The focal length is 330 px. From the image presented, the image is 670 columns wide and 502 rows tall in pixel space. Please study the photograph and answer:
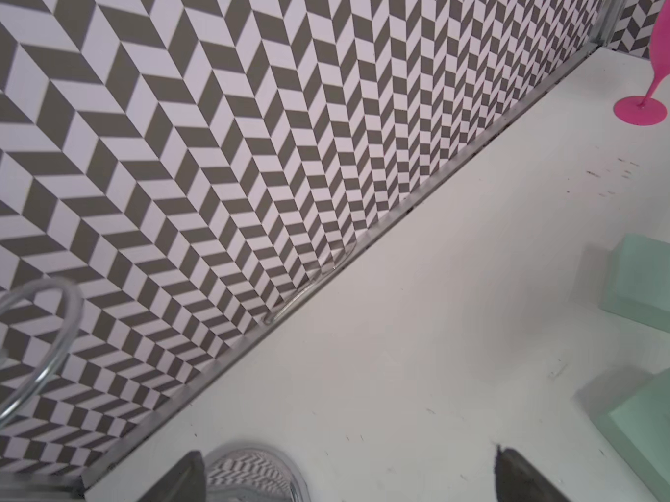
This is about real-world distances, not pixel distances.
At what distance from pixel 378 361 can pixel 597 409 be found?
232 mm

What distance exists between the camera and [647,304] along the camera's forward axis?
37.0cm

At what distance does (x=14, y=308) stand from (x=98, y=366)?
0.369ft

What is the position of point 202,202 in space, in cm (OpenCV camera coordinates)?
(-13.6, -4.7, 33.3)

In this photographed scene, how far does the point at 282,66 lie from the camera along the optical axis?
31.3cm

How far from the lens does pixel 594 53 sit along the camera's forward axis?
0.693 meters

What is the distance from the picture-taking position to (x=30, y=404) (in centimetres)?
32.3

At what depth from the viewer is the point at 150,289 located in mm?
346

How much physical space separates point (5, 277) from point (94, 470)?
0.980ft

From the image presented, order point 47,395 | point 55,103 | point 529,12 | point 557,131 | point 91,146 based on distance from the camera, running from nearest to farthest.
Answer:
point 55,103 < point 91,146 < point 47,395 < point 529,12 < point 557,131

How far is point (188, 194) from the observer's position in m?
0.318

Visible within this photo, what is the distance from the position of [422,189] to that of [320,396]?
360 mm

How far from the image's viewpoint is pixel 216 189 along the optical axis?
0.336 m

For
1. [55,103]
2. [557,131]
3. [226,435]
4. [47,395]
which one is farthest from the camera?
[557,131]

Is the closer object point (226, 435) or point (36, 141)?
point (36, 141)

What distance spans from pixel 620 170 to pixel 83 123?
672 millimetres

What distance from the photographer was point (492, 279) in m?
0.453

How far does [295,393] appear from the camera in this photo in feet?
1.364

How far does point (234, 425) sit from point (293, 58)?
15.69 inches

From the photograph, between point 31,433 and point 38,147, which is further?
point 31,433

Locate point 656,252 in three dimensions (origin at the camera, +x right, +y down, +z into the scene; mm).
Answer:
(367, 1, 394)

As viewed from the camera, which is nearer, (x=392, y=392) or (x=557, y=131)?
(x=392, y=392)

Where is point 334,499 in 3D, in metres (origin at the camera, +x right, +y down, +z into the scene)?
(-0.002, 0.251, 0.349)
